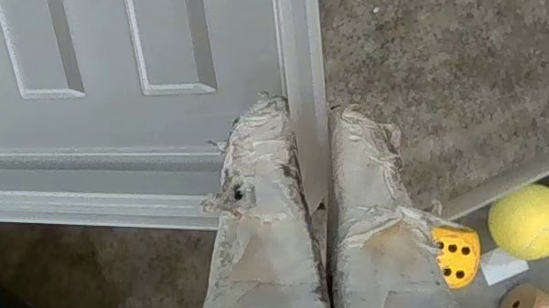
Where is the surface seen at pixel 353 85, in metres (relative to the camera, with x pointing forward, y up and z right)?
(0.556, 0.064, 0.073)

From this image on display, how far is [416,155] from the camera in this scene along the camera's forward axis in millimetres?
561

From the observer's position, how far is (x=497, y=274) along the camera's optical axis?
56.9cm

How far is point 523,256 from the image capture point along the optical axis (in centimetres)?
51.7

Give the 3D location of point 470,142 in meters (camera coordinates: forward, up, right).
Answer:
(0.560, 0.011, 0.184)

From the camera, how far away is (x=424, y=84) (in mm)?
555

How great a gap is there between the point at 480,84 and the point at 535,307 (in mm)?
206

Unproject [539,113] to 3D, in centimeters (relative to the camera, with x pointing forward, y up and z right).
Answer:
(55.6, 3.7, 24.7)

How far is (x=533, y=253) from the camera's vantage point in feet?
1.681

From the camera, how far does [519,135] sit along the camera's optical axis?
55.8 centimetres

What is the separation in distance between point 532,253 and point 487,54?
184 millimetres

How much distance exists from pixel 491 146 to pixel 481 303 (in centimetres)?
15.3

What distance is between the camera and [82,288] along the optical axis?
1.913 ft

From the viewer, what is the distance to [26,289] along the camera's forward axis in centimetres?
58.4

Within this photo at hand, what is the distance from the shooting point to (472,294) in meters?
0.570
